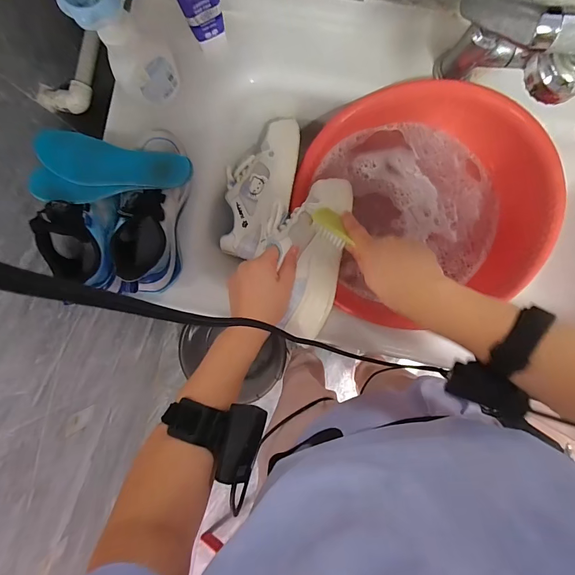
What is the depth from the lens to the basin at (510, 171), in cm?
51.1
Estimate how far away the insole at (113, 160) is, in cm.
46.5
